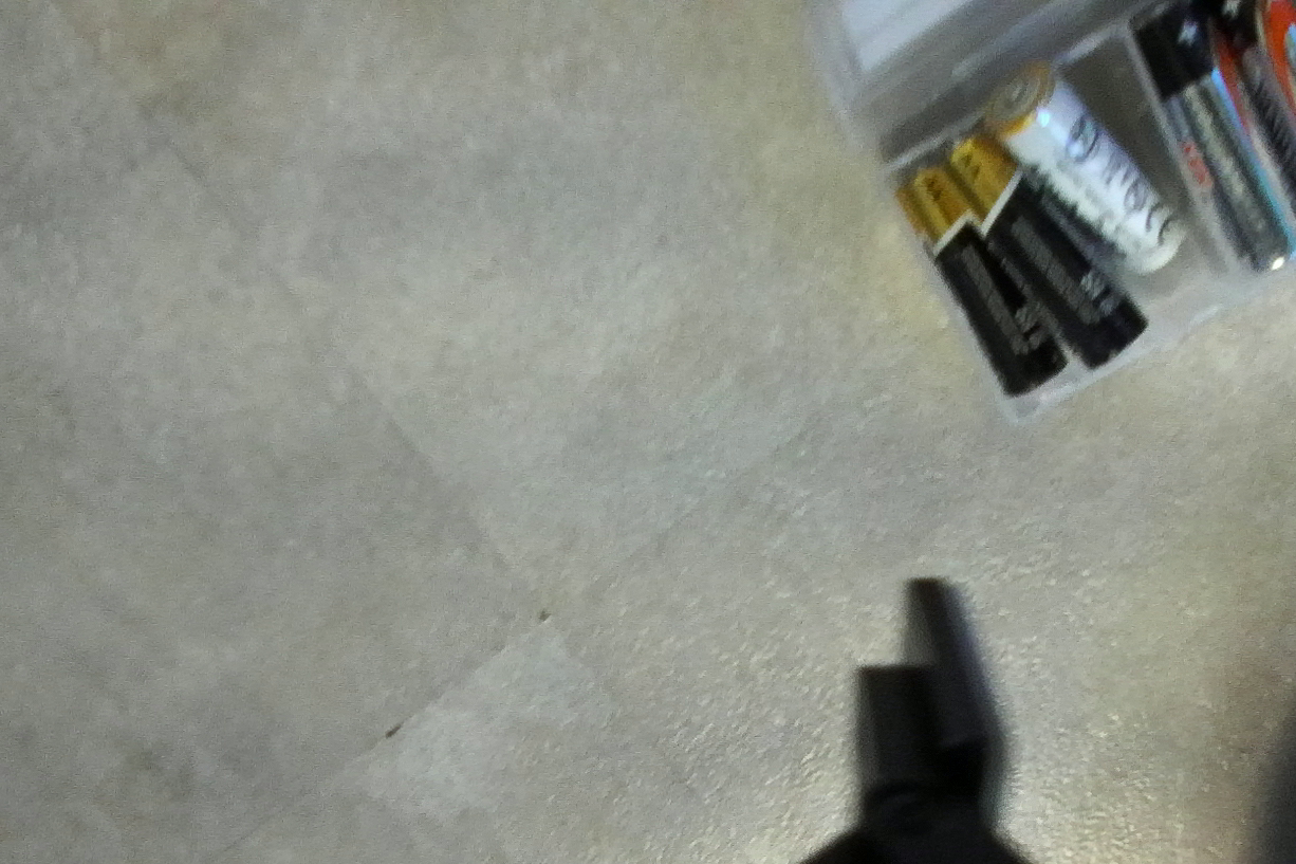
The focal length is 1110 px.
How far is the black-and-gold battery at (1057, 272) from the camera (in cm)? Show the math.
Physical size ~ 4.9 cm
Opposite edges: (953, 148), (1122, 350)
Size in pixels = sqrt((1122 - 953)**2 + (350 - 148)**2) = 263 px
Depth = focal length * physical size / size in pixels = 1110 * 4.9 / 263 = 20.7 cm
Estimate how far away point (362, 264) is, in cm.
25.0
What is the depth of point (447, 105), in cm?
23.7
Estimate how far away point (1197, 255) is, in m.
0.225
